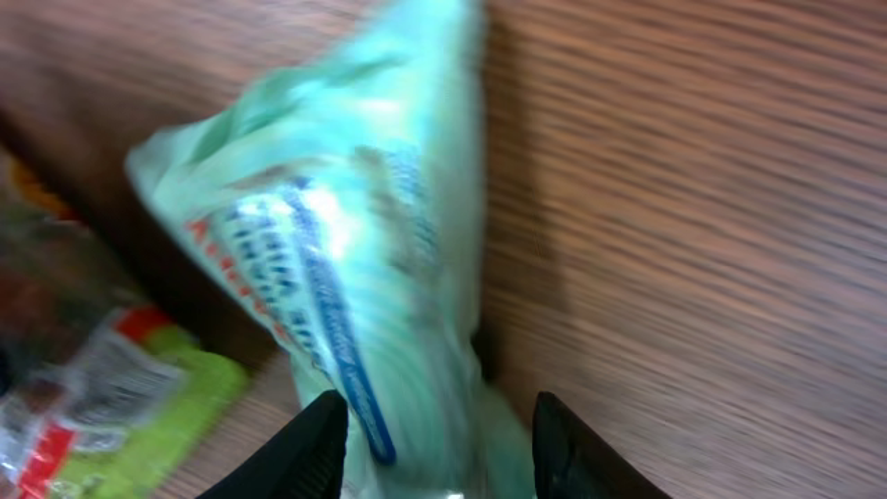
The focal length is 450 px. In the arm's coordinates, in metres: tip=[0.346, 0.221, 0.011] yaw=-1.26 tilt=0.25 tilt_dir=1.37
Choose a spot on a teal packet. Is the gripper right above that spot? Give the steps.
Teal packet: at (312, 191)
Spot straight below the gripper: (438, 412)
Offset right in the image ≈ -0.025 m
Offset up in the image ≈ 0.046 m
Image right, in the arm's axes = (cos(yaw), sin(yaw)) = (cos(-1.26), sin(-1.26)) = (0.306, -0.952)
Image up, in the arm's axes = (-sin(yaw), cos(yaw)) = (0.952, 0.306)
Move = offset right × image right + offset up × image up = -0.025 × (0.306, -0.952) + 0.046 × (0.952, 0.306) = (0.036, 0.038) m
New position = tip + move = (0.346, 0.221) + (0.036, 0.038) = (0.382, 0.259) m
Distance to move = √(0.036² + 0.038²) = 0.052 m
Lined up (within 0.02 m)? 0.052 ≥ 0.02, so no
